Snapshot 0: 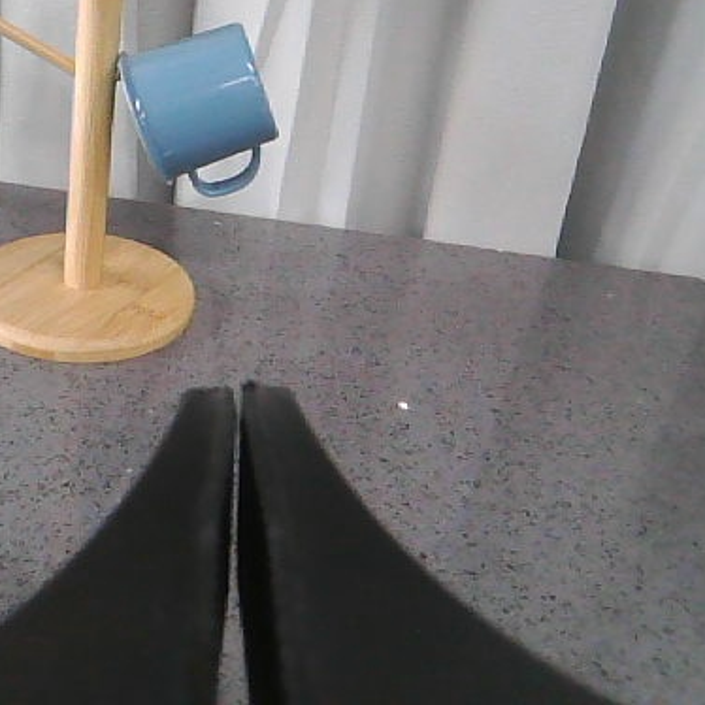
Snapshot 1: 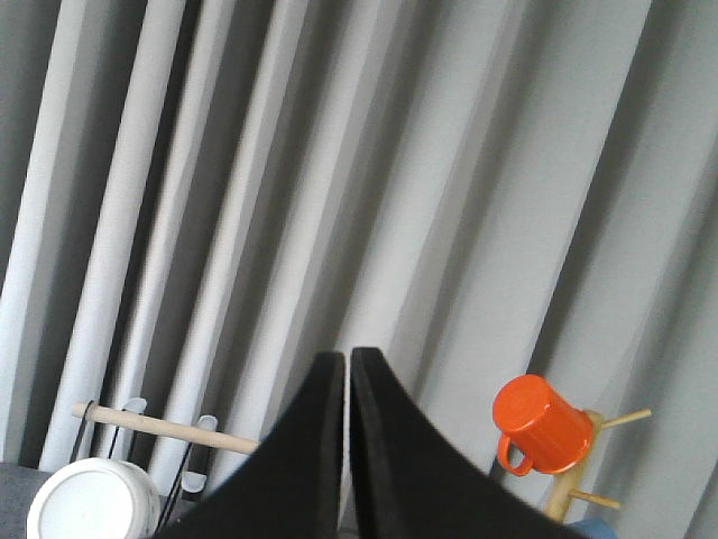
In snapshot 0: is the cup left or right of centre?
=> left
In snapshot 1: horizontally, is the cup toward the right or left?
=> right
